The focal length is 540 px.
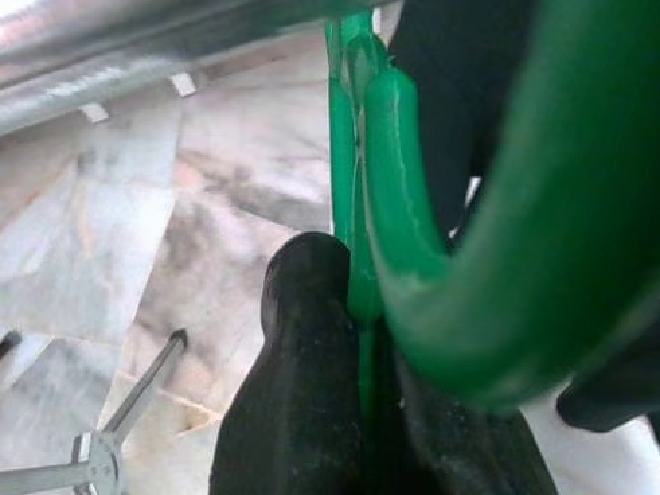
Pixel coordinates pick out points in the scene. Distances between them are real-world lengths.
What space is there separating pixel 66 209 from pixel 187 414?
469 mm

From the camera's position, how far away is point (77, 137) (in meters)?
1.073

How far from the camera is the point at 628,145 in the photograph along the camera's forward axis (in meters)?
0.050

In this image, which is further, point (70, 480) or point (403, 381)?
point (70, 480)

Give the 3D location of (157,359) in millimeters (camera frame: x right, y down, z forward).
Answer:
(-255, 166, 785)

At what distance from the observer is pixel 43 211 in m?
1.010

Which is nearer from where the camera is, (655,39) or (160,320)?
(655,39)

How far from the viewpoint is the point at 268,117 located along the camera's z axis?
3.421ft

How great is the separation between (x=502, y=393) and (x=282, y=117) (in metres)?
1.015

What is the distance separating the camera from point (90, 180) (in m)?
1.027

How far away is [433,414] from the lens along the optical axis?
0.066 meters

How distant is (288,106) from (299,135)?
0.234 feet

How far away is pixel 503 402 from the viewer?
6.7cm

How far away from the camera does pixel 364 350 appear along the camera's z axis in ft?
0.235

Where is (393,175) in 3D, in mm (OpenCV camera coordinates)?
(8, -10, 73)

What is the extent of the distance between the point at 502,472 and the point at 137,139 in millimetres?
1097

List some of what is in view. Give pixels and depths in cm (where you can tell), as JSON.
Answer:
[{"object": "hook", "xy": [584, 176], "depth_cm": 5.1}, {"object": "rail", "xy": [153, 15]}]

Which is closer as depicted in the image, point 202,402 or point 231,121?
point 202,402
